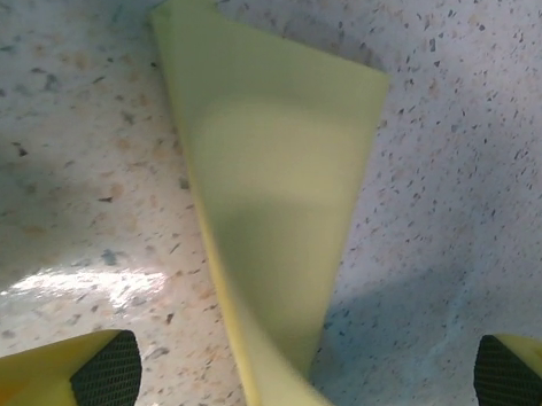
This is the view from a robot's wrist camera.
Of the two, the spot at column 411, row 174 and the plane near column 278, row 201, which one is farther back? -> It would be the spot at column 411, row 174.
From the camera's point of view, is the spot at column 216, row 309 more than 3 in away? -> yes
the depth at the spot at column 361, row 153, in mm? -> That's 149 mm.
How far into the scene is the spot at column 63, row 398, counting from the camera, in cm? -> Approximately 7 cm.
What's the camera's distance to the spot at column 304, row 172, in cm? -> Its depth is about 14 cm.
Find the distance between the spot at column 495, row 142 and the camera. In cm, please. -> I'd say 20 cm.
